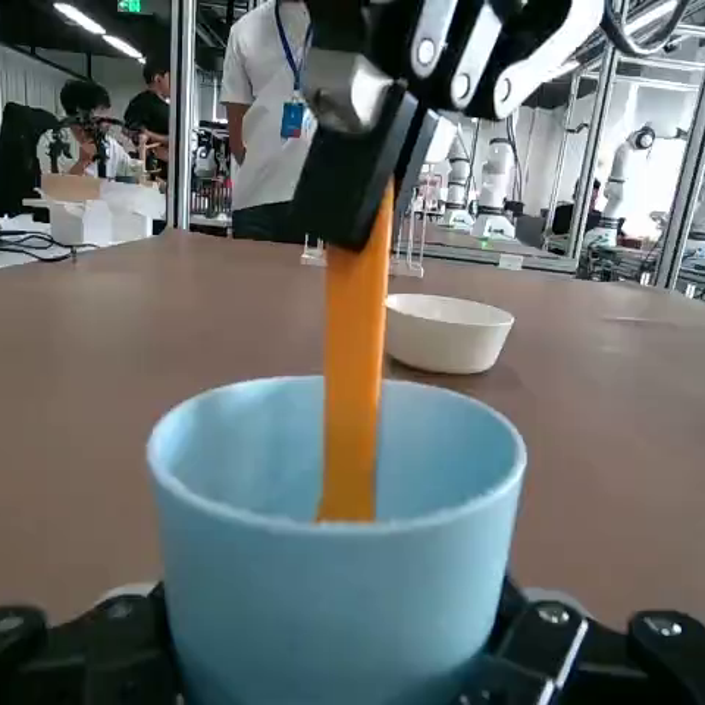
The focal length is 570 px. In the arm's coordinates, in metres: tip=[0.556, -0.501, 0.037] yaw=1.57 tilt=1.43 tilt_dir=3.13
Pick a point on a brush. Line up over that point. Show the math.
Brush: pixel (356, 375)
Spot straight below the gripper: (348, 545)
Gap right in the picture ≈ -0.001 m
Gap up in the picture ≈ -0.019 m, ignoring height (the point only appears above the landing spot because of the viewpoint)
Picture right, in the arm's axes = (cos(yaw), sin(yaw)) = (cos(1.57), sin(1.57)) = (0.001, 1.000)
Picture up, in the arm's axes = (-sin(yaw), cos(yaw)) = (-1.000, 0.001)
Move = gap right * picture right + gap up * picture up = -0.001 * (0.001, 1.000) + (-0.019) * (-1.000, 0.001) = (0.019, -0.001) m
Target = tip + move = (0.556, -0.501) + (0.019, -0.001) = (0.575, -0.502) m
Distance to move = sqrt(0.019^2 + (-0.001)^2) = 0.019 m
Lined up already (within 0.02 m)? 0.019 < 0.02, so yes
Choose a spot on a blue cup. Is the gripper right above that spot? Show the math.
Blue cup: pixel (334, 544)
Spot straight below the gripper: (348, 545)
Gap right in the picture ≈ -0.001 m
Gap up in the picture ≈ -0.071 m
Picture right, in the arm's axes = (cos(yaw), sin(yaw)) = (cos(1.57), sin(1.57)) = (0.001, 1.000)
Picture up, in the arm's axes = (-sin(yaw), cos(yaw)) = (-1.000, 0.001)
Move = gap right * picture right + gap up * picture up = -0.001 * (0.001, 1.000) + (-0.071) * (-1.000, 0.001) = (0.071, -0.001) m
Target = tip + move = (0.556, -0.501) + (0.071, -0.001) = (0.627, -0.502) m
Distance to move = sqrt(0.071^2 + (-0.001)^2) = 0.071 m
Lined up (within 0.02 m)? 0.071 >= 0.02, so no
